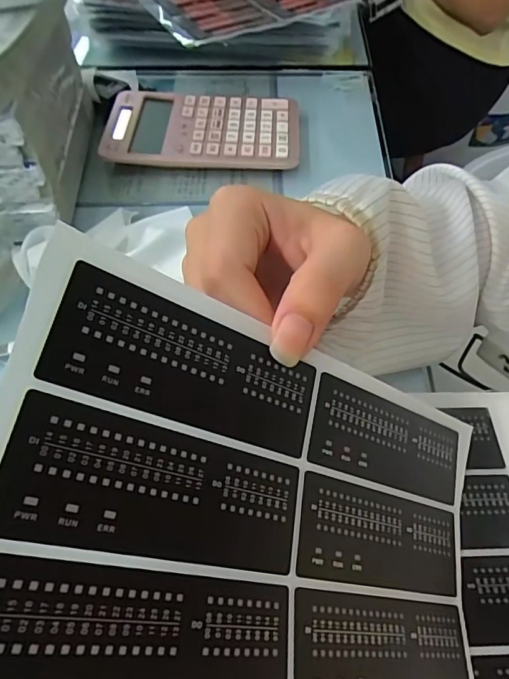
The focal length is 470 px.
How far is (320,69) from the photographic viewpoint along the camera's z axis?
518 millimetres

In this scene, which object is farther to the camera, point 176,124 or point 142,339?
point 176,124

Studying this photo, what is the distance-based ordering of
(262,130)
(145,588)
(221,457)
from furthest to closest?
(262,130)
(221,457)
(145,588)

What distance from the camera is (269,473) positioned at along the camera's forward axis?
0.530 ft

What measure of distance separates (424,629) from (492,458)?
99 mm

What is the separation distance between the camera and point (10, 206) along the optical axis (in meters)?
0.359

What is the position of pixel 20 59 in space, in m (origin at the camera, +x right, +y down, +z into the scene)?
(-0.156, -0.188, 0.329)

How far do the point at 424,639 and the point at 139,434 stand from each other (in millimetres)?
141

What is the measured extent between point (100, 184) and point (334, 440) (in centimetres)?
35.1

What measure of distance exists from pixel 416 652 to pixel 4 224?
1.240ft

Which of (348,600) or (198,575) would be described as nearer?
(198,575)

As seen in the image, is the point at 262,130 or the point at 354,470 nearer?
the point at 354,470

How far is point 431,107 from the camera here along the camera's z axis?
934 mm

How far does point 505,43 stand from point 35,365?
0.977 meters

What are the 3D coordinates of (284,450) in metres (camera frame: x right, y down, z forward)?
(0.011, 0.040, 0.168)

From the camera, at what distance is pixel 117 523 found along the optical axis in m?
0.128

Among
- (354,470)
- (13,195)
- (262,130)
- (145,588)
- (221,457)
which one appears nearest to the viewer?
(145,588)

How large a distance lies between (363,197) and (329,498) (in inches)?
5.19

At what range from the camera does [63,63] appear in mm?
429

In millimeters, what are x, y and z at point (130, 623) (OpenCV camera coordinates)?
(-32, 73, 121)

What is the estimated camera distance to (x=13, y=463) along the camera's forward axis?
0.118 m

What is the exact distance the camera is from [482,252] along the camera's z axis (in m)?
0.310

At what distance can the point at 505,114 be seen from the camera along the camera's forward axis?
1.203 m
